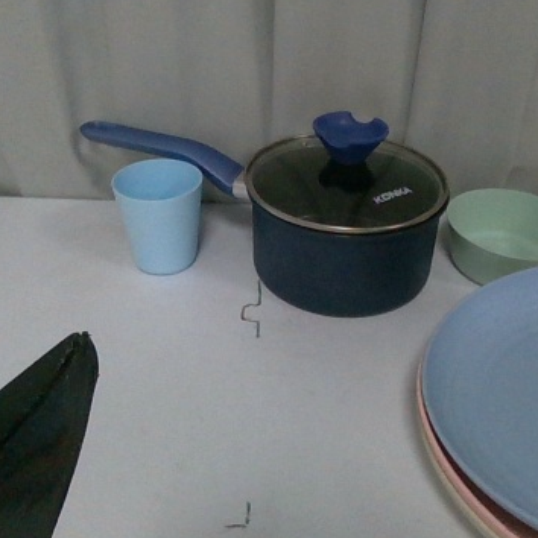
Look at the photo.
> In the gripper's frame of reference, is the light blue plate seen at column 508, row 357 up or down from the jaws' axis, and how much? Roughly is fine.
Down: 24 centimeters.
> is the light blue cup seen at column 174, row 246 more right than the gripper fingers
No.
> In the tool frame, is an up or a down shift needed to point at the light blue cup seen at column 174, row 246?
Down.
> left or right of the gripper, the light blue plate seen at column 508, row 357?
Right.
